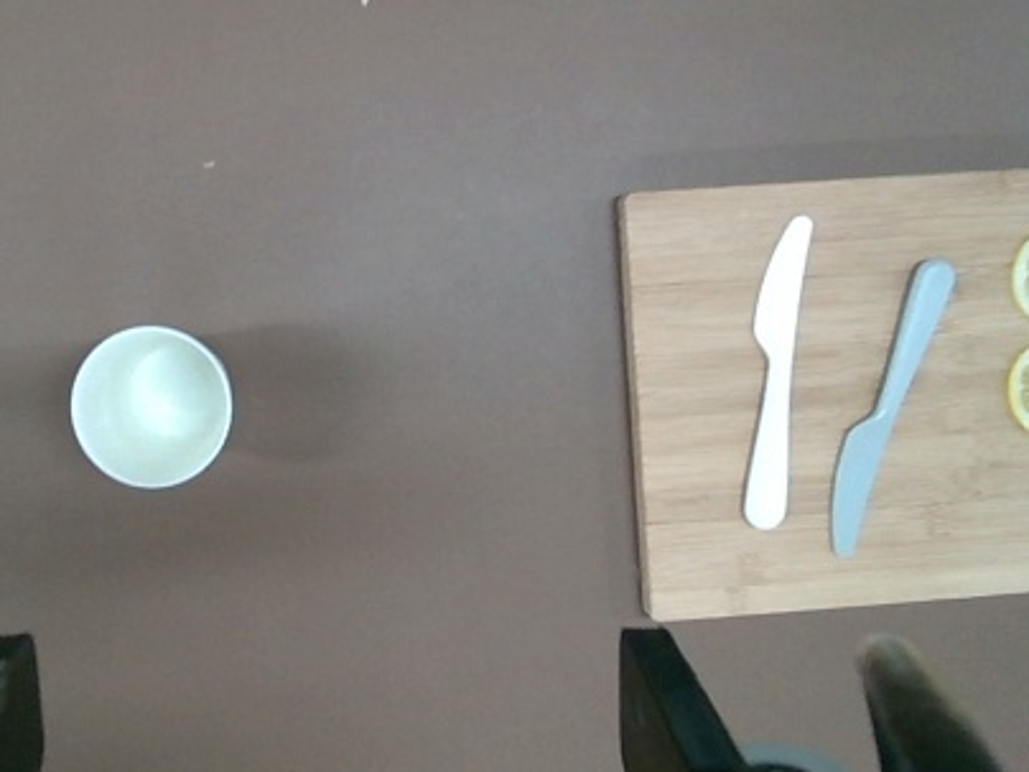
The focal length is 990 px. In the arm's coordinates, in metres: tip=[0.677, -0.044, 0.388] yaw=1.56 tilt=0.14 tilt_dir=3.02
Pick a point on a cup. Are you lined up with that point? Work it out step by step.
Cup: at (151, 398)
Where the gripper would land: (356, 410)
Gap right in the picture ≈ -0.114 m
Gap up in the picture ≈ 0.008 m
Picture right, in the arm's axes = (cos(yaw), sin(yaw)) = (cos(1.56), sin(1.56)) = (0.011, 1.000)
Picture up, in the arm's axes = (-sin(yaw), cos(yaw)) = (-1.000, 0.011)
Move = gap right × picture right + gap up × picture up = -0.114 × (0.011, 1.000) + 0.008 × (-1.000, 0.011) = (-0.009, -0.114) m
Goal = tip + move = (0.677, -0.044) + (-0.009, -0.114) = (0.668, -0.158) m
Distance to move = √((-0.009)² + (-0.114)²) = 0.114 m
Lined up (within 0.02 m)? 0.114 ≥ 0.02, so no
